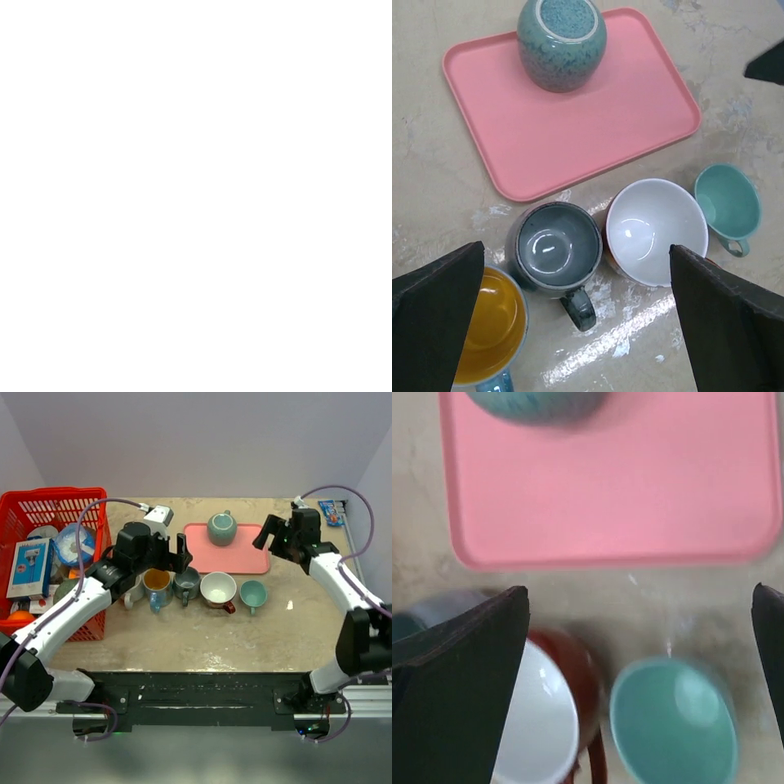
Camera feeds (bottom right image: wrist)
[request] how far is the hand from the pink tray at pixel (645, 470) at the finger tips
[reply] 6.9 in away.
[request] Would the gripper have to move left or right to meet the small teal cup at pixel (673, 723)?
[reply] From what I can see, right.
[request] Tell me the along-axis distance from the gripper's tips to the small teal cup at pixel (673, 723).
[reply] 0.3 in or so.
